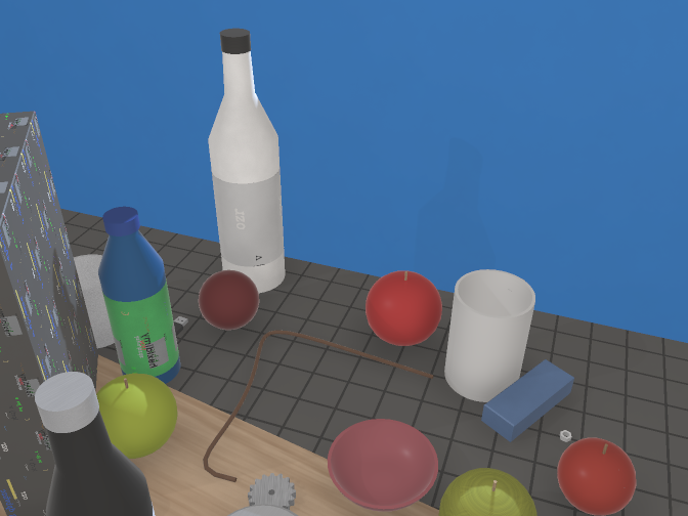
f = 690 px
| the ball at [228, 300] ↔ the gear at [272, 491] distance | 22.0 cm |
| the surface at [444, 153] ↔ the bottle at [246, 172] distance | 32.6 cm |
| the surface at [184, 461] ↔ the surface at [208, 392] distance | 8.7 cm |
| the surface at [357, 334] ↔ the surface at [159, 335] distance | 22.0 cm |
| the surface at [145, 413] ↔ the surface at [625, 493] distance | 40.4 cm |
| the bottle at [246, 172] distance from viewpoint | 74.1 cm |
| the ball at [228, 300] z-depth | 73.6 cm |
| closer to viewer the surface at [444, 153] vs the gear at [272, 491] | The gear at [272, 491] |
